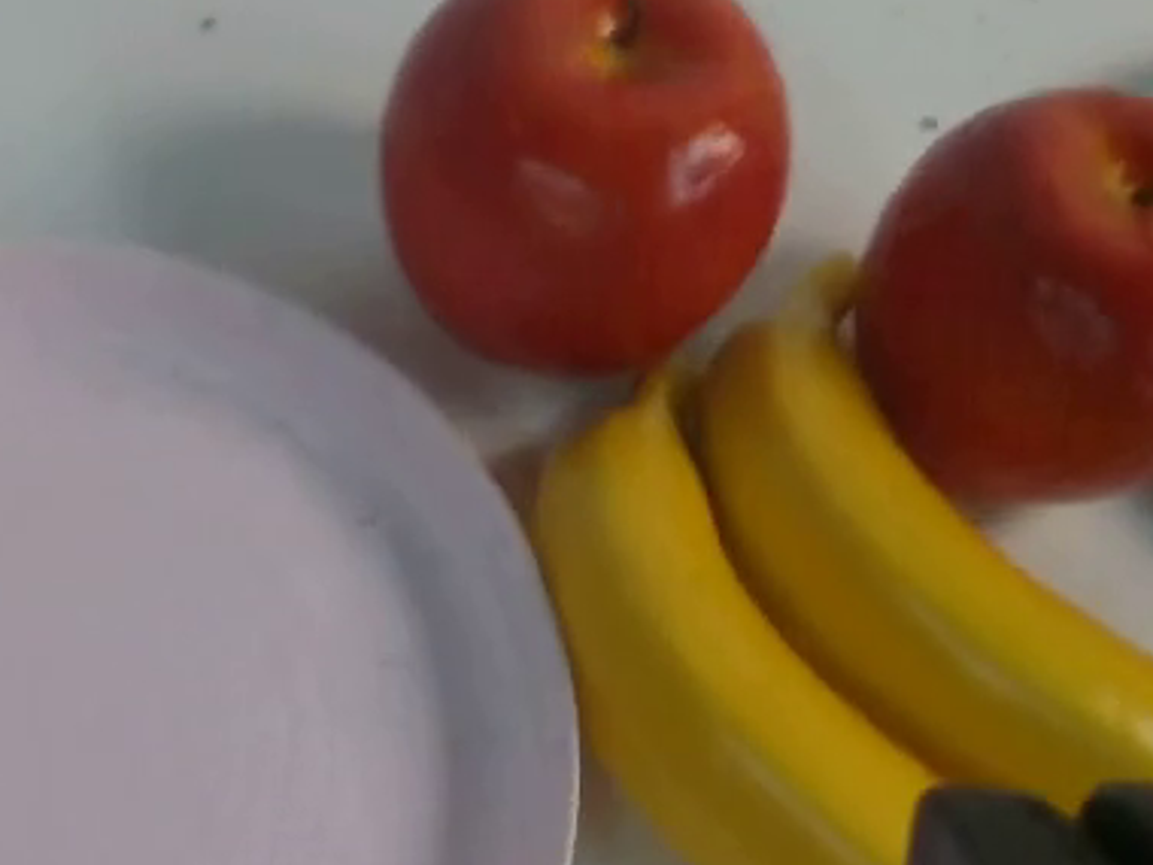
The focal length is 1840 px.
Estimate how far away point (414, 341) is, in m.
0.390
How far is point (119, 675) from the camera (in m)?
0.333
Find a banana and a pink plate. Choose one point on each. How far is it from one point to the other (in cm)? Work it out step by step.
Banana: pixel (735, 751), depth ≈ 30.9 cm
Pink plate: pixel (13, 720), depth ≈ 32.4 cm
Gap in the image plane ≈ 12.4 cm
Depth gap = 32.4 - 30.9 = 1.5 cm
Distance = √(gap in the image plane² + depth gap²) = √(12.4² + 1.5²) = 12.5 cm
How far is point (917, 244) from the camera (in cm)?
35.0
